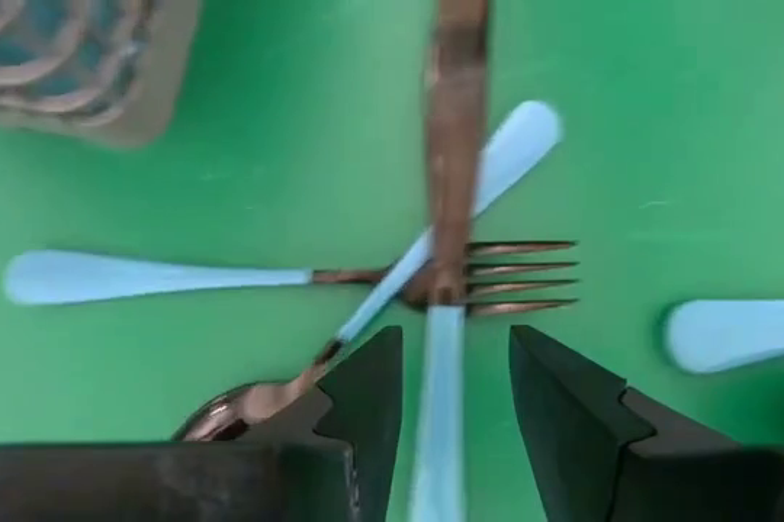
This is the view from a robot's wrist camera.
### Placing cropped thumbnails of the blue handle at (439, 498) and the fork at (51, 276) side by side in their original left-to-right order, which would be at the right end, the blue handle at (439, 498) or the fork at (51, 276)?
The blue handle

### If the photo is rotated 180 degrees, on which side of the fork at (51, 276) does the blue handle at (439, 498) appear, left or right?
Left

